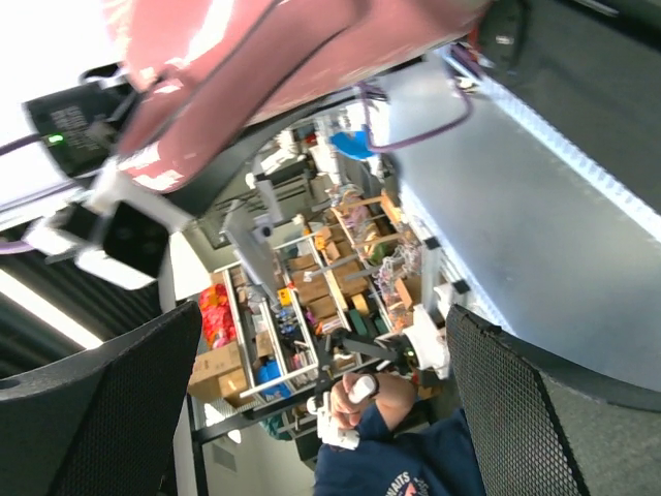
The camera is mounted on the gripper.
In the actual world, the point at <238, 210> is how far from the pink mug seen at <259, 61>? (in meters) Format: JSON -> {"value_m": 0.819}
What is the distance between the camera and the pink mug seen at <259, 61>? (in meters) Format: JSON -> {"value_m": 0.106}
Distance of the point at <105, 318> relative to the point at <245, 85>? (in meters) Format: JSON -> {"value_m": 3.310}
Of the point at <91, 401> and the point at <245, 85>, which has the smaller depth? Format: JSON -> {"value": "point at <91, 401>"}
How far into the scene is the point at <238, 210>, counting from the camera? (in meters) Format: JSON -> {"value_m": 0.902}
